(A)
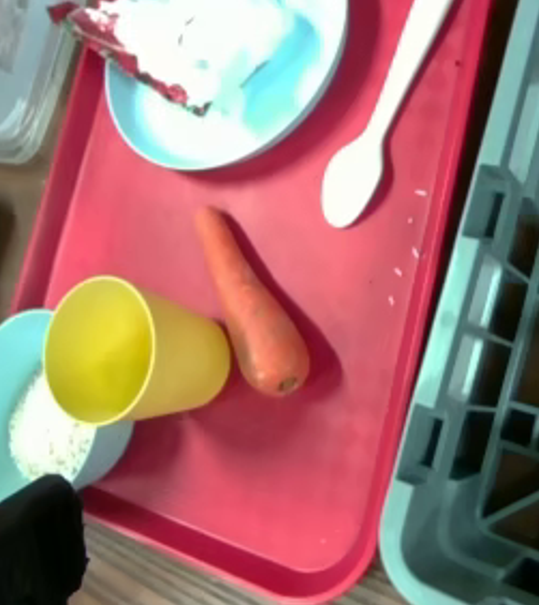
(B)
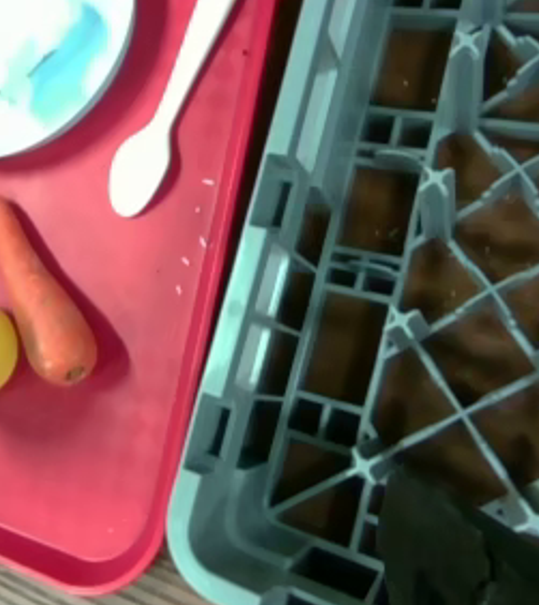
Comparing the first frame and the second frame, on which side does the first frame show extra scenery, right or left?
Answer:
Left
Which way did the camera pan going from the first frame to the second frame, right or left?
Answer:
Right
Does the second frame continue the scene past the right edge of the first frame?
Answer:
Yes
